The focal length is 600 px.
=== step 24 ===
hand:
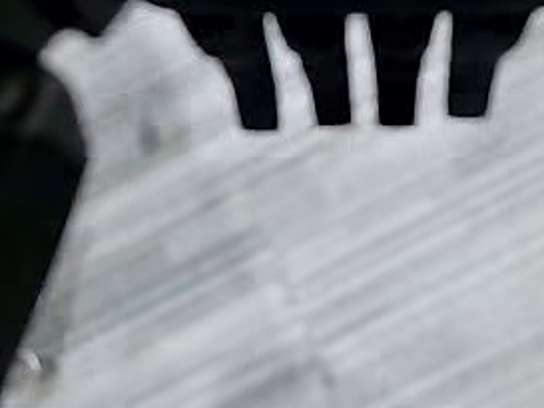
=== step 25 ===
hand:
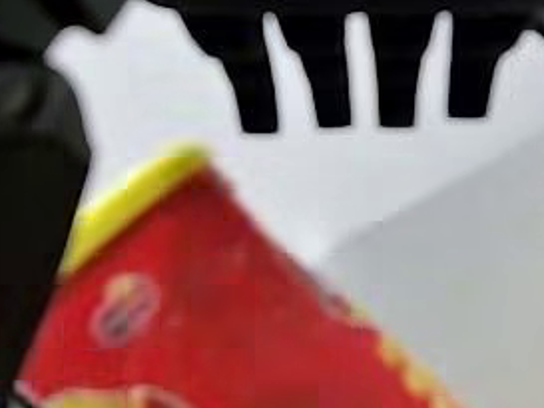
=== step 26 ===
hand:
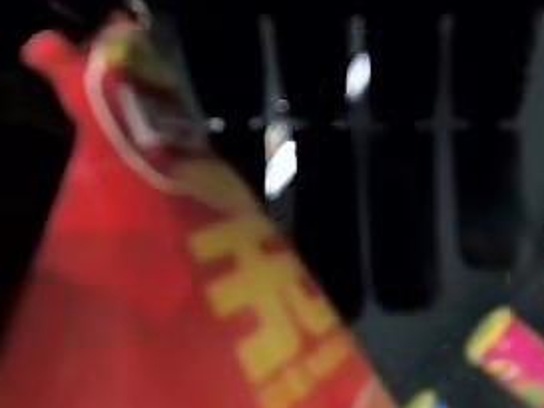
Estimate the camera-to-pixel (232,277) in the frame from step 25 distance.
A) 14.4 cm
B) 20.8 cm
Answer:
A
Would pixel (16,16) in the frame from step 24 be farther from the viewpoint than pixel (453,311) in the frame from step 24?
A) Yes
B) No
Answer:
B
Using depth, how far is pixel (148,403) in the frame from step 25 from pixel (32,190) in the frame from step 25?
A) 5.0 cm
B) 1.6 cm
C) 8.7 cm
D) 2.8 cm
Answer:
C
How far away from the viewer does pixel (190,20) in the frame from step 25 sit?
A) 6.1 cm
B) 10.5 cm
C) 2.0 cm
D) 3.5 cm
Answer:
B
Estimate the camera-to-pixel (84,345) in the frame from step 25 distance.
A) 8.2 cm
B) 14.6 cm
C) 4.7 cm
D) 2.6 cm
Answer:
B
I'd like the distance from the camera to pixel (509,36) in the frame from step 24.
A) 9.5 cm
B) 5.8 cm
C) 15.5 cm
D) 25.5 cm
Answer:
A
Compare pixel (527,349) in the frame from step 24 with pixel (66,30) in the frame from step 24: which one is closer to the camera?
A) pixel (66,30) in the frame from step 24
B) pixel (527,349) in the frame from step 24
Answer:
A
